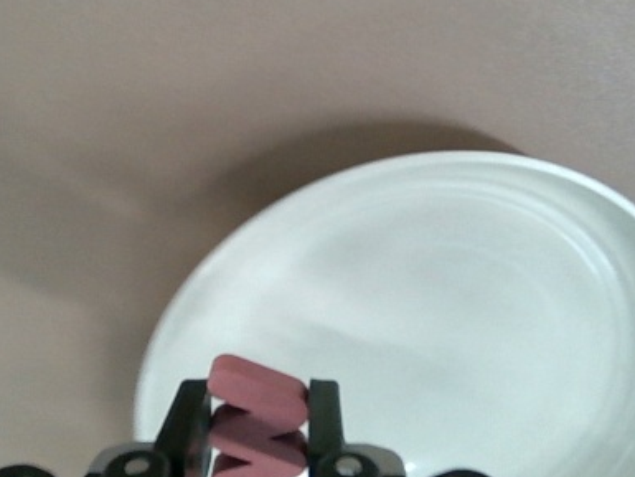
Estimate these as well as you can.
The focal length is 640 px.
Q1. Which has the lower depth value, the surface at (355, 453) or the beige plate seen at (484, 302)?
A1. surface at (355, 453)

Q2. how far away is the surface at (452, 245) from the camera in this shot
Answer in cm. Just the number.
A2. 21.9

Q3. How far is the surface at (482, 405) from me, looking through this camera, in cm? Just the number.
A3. 25.2

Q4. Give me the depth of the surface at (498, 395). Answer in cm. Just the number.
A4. 25.0

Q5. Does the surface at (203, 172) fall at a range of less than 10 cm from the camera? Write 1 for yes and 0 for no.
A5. 0

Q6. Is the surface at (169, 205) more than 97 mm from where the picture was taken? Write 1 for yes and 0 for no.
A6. 1

